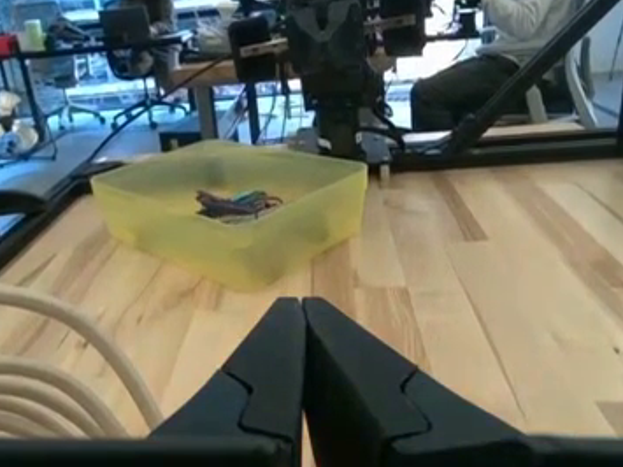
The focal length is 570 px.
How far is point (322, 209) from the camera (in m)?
0.530
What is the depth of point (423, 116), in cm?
245.0
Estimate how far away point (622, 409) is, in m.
0.325
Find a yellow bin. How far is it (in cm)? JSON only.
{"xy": [241, 255], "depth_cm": 48.1}
